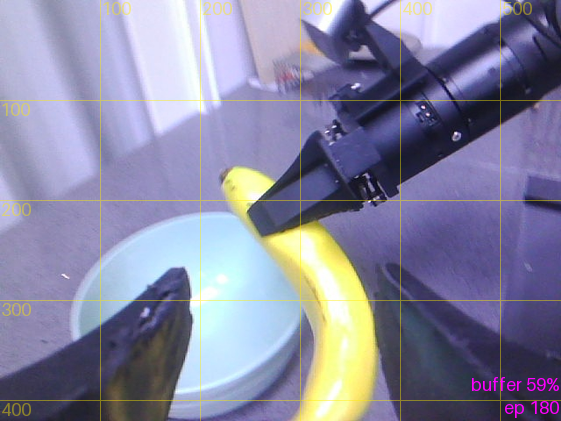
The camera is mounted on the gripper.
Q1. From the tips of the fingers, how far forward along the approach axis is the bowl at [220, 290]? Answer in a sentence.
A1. Counting only the direction the gripper points, the bowl at [220, 290] is ahead of the jaw tips by 11.6 inches.

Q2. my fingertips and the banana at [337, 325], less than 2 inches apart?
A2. No

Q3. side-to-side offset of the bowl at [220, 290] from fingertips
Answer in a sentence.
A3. Lining my fingers up with the bowl at [220, 290] takes a sideways move of 2.3 inches left.

